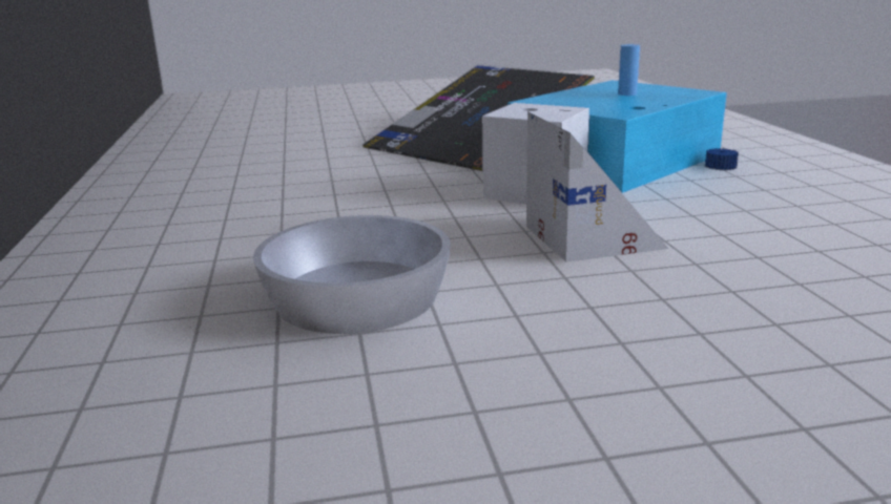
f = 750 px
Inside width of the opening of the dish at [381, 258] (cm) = 11.1
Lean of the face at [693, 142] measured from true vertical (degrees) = 0
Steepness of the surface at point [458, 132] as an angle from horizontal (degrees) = 17
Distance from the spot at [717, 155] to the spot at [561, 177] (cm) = 28.0
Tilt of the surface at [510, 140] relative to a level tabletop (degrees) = 90
